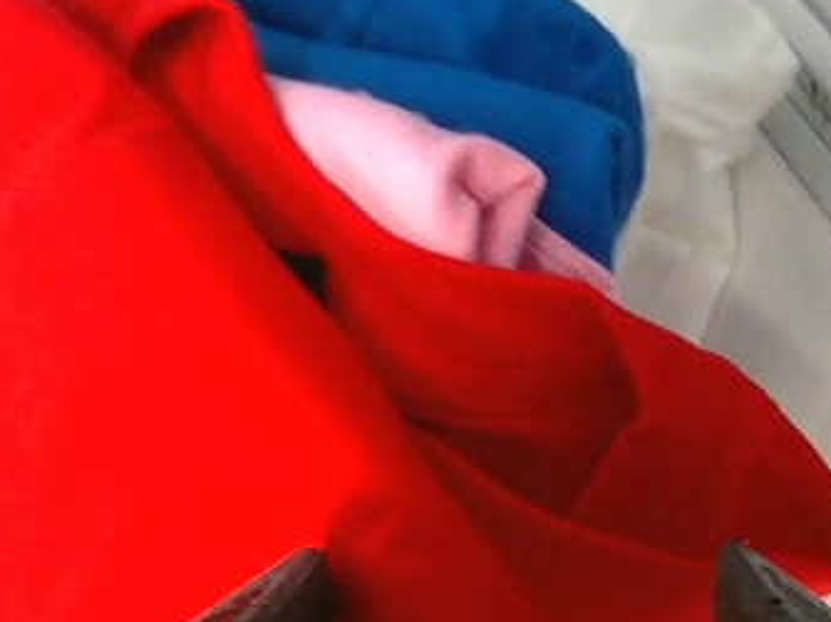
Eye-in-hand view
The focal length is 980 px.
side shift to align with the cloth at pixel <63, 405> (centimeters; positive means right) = -8.7
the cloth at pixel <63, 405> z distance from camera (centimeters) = 18.0
